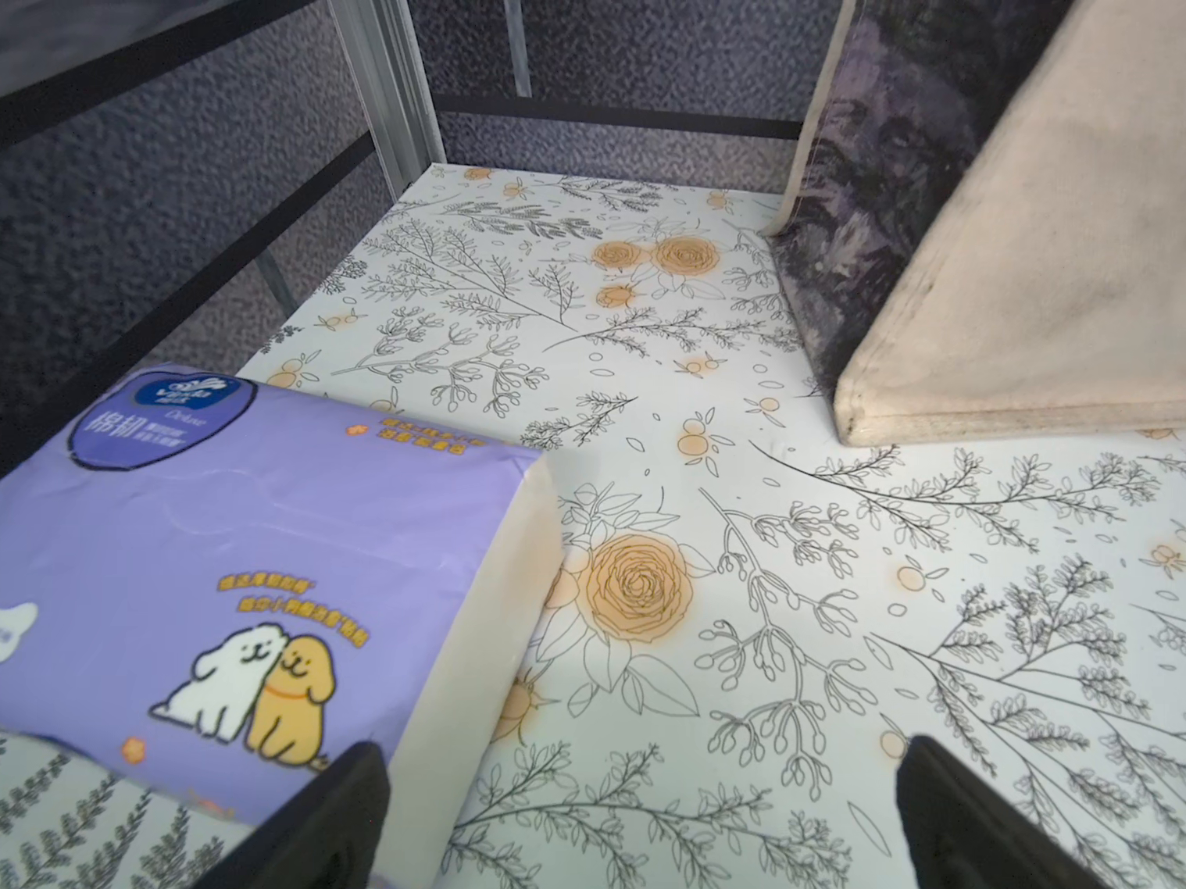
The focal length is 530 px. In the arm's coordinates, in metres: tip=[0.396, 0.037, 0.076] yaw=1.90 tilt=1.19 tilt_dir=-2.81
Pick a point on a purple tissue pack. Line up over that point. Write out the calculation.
Purple tissue pack: pixel (248, 580)
Spot straight below the gripper: (635, 829)
Gap right in the image ≈ -0.085 m
Gap up in the image ≈ 0.034 m
Image right, in the arm's axes = (cos(yaw), sin(yaw)) = (cos(1.90), sin(1.90)) = (-0.323, 0.946)
Image up, in the arm's axes = (-sin(yaw), cos(yaw)) = (-0.946, -0.323)
Move = gap right × image right + gap up × image up = -0.085 × (-0.323, 0.946) + 0.034 × (-0.946, -0.323) = (-0.005, -0.091) m
Goal = tip + move = (0.396, 0.037) + (-0.005, -0.091) = (0.391, -0.054) m
Length of the move = √((-0.005)² + (-0.091)²) = 0.091 m
Lined up before the move (within 0.02 m)? 0.091 ≥ 0.02, so no
